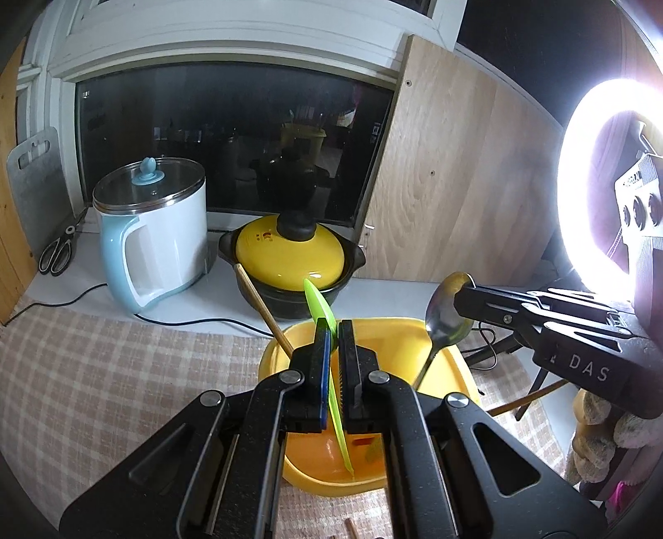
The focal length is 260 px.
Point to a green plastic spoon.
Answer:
(317, 299)

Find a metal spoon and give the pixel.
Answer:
(447,319)

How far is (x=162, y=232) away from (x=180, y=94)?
259 mm

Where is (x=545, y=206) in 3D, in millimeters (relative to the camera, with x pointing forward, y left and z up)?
(435, -502, 131)

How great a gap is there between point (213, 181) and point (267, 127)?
142 mm

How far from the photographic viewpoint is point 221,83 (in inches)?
12.14

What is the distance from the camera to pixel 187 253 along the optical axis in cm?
29.4

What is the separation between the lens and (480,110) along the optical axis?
1.007 feet

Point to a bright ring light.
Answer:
(580,186)

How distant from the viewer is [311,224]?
0.313 m

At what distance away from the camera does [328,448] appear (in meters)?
0.205

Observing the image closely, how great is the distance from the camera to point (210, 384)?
0.234m

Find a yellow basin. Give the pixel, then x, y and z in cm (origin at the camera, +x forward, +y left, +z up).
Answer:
(373,324), at (18.2, -3.0, -4.5)

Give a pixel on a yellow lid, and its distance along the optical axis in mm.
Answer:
(289, 257), 291 mm

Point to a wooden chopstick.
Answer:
(266, 310)

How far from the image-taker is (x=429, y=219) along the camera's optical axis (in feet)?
1.325

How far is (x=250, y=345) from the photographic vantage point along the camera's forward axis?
288 mm

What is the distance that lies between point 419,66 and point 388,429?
15.56 inches

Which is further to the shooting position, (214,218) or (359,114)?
(214,218)

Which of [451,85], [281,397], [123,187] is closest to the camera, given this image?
[281,397]

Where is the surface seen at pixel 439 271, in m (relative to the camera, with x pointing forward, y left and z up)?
(0.472, -0.211, -0.018)

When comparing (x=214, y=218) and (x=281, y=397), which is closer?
(x=281, y=397)

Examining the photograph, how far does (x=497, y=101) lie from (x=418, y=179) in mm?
213
